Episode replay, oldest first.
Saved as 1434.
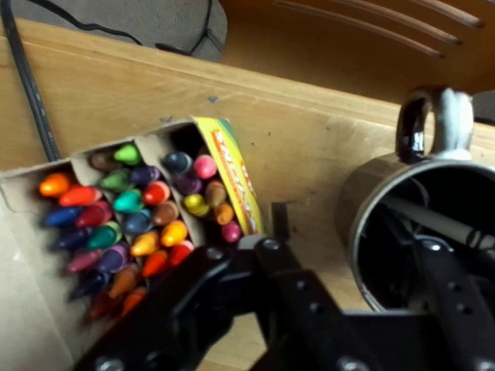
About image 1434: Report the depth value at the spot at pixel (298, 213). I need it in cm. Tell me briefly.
About 23.7 centimetres.
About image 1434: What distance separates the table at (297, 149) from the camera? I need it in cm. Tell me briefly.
It's roughly 23.1 centimetres from the lens.
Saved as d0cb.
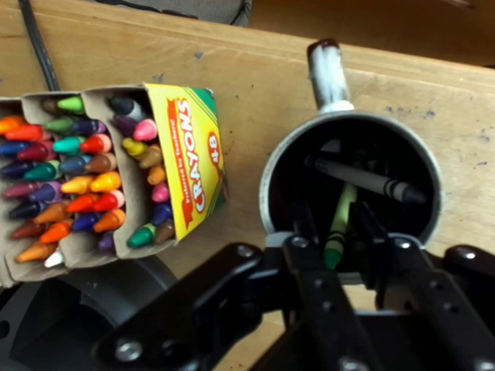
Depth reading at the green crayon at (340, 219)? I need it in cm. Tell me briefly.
I'd estimate 17.1 centimetres.
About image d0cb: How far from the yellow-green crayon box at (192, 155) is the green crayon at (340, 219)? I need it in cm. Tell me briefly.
It's about 8.4 centimetres.
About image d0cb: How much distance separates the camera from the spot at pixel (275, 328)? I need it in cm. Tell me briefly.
About 27.2 centimetres.
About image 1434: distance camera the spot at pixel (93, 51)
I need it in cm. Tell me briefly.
It's roughly 23.4 centimetres from the lens.
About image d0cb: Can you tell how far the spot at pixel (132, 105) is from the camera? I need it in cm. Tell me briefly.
About 16.9 centimetres from the camera.
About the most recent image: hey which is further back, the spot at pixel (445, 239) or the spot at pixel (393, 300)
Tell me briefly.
The spot at pixel (445, 239).
